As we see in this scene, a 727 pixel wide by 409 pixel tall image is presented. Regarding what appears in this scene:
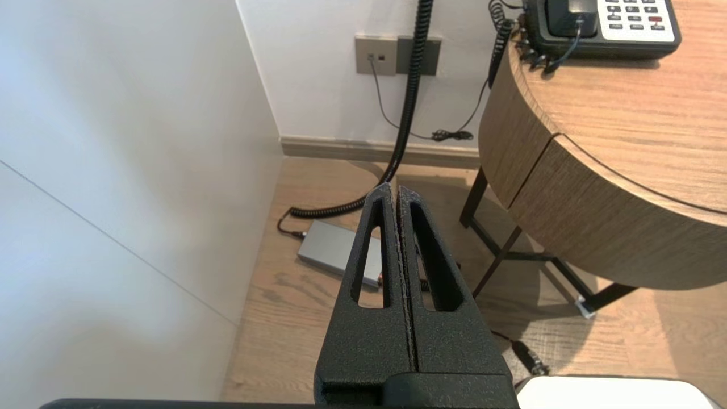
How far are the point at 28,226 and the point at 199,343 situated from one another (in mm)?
393

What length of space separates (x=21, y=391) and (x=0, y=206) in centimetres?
17.3

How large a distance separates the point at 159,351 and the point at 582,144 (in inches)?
24.03

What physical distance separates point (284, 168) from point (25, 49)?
0.721 m

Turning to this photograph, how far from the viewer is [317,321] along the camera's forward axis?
817mm

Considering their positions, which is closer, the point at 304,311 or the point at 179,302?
the point at 179,302

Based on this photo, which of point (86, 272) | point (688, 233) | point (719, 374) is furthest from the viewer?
point (719, 374)

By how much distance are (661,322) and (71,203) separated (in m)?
1.072

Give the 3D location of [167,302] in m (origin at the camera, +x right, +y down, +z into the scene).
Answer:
(-0.296, 0.141, 0.552)

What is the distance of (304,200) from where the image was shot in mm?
979

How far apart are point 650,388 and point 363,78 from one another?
741 mm

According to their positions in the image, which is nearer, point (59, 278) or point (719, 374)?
point (59, 278)

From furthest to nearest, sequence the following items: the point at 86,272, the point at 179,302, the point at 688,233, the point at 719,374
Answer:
the point at 719,374 > the point at 179,302 > the point at 86,272 > the point at 688,233

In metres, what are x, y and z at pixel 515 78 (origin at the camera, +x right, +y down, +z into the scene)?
(0.165, -0.142, 0.396)

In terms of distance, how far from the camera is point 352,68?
784 millimetres

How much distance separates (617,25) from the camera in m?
0.394

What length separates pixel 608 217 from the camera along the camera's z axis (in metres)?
0.358

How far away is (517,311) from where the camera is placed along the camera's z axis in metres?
0.831

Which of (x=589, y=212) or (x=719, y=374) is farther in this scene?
(x=719, y=374)

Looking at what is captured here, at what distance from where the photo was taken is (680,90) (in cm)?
39.1

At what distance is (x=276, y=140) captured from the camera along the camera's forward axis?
3.186ft

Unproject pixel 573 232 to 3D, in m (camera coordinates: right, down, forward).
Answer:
(0.233, 0.025, 0.405)

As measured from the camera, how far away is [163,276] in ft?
1.763
